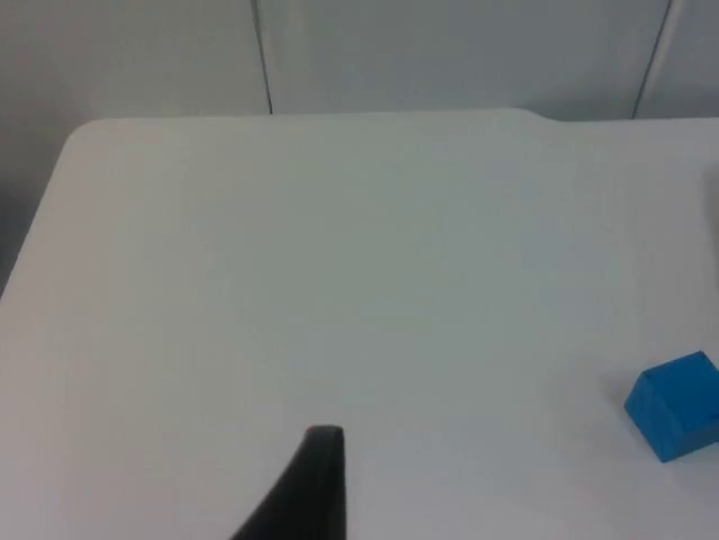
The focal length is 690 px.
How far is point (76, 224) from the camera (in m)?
0.64
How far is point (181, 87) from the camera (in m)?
0.71
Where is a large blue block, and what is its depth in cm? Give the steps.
Position in the image: (676, 406)
Edge pixels: (662, 364), (694, 450)
Size in pixels = √((694 - 662)² + (450 - 364)²) = 92 px
Real size ≈ 6.3 cm
Distance = focal length × real size / size in pixels = 690 × 6.3 / 92 = 47.2 cm
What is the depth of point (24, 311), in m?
0.58
